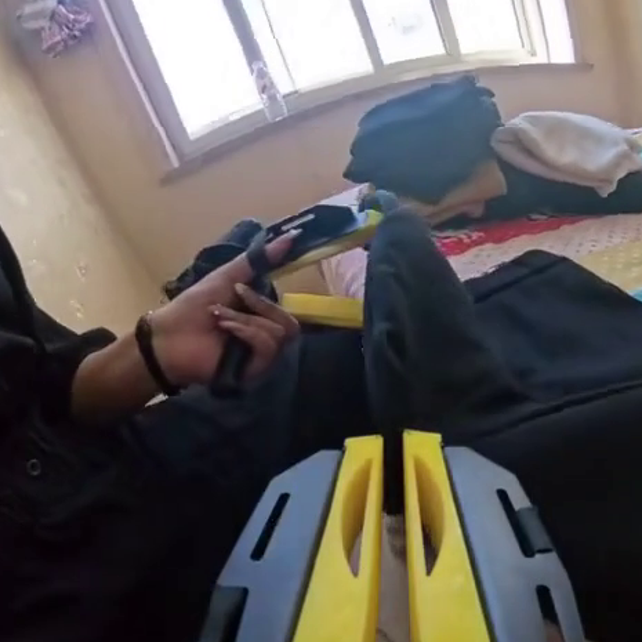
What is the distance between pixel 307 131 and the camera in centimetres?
138.2

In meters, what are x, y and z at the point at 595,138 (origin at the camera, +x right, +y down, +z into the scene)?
(0.406, -0.325, 0.505)

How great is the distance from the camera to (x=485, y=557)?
0.063 m

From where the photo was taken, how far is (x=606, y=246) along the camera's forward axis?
0.439 m

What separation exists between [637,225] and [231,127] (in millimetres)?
1321

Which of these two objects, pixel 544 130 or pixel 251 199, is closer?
pixel 544 130

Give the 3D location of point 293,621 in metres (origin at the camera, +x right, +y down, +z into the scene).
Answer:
(-0.007, 0.053, 0.055)

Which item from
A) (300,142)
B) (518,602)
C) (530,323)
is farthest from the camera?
(300,142)

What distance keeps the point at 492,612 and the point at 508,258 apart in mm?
494

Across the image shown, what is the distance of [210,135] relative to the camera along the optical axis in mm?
1391

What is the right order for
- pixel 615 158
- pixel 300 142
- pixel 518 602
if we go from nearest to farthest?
pixel 518 602 < pixel 615 158 < pixel 300 142

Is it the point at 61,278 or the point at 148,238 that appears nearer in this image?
the point at 61,278

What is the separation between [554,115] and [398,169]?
28.7 cm

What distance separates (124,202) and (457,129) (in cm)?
121.2

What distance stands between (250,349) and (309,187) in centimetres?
129.5

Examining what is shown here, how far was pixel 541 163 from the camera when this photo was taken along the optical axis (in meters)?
0.544

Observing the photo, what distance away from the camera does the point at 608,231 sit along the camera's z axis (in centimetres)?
47.6

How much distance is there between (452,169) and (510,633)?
0.632m

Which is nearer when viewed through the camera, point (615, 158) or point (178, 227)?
point (615, 158)

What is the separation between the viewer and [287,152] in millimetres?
1402

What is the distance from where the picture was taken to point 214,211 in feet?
4.726

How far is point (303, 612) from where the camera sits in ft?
0.187

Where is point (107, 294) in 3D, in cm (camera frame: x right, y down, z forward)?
(-64.3, -11.3, 111.8)
